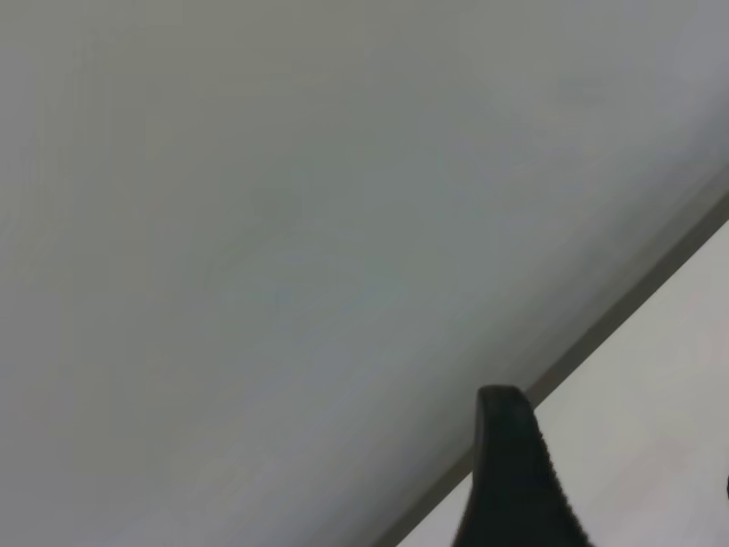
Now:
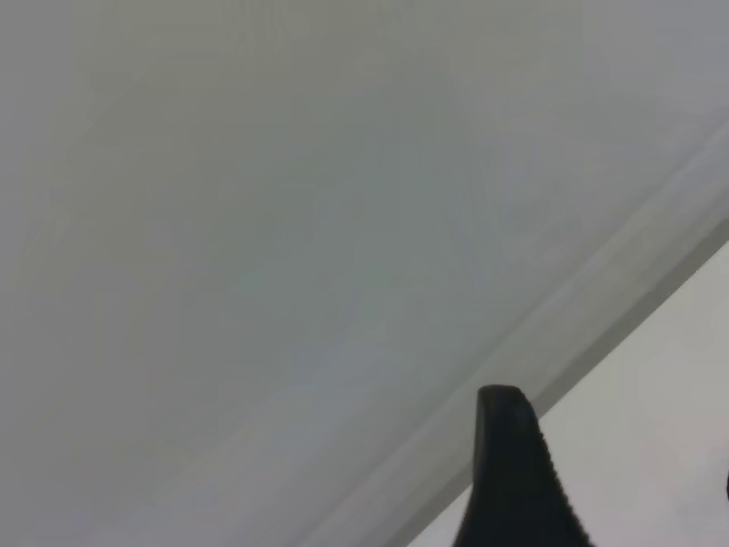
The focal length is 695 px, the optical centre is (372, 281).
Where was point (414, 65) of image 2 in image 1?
[409, 28]
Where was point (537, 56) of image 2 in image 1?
[539, 16]
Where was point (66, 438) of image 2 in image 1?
[59, 425]
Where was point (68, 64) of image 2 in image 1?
[43, 33]
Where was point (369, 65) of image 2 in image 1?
[362, 29]
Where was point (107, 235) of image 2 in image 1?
[92, 214]
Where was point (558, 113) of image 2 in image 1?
[563, 77]
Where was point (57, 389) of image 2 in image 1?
[47, 375]
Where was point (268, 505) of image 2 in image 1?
[270, 488]
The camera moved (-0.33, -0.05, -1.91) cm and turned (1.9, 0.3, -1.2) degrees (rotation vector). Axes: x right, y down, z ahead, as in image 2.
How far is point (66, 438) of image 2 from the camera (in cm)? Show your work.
Match in image 1: (59, 425)
Lens distortion: small
With the camera's turn undone = (59, 425) rotated by (-1.9, -0.3, 1.2) degrees = (49, 443)
Shift in x = 49 - 66 = -17 px
Pixels from centre = 49 - 372 = -323 px
Depth = (focal length * move right - pixels from centre * move ahead) / shift = (695 * (-0.33) - (-323) * (-1.91)) / (-17) = (-229.35 - 616.93) / (-17) = -846.28 / (-17) = 49.8 cm
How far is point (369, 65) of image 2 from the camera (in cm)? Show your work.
Match in image 1: (362, 29)
Lens distortion: small
With the camera's turn undone = (362, 29) rotated by (-1.9, -0.3, 1.2) degrees = (363, 55)
Shift in y = 55 - 65 = -10 px
Pixels from centre = 55 - 281 = -226 px
Depth = (focal length * move down - pixels from centre * move ahead) / shift = (695 * (-0.05) - (-226) * (-1.91)) / (-10) = (-34.75 - 431.66) / (-10) = -466.41 / (-10) = 46.6 cm
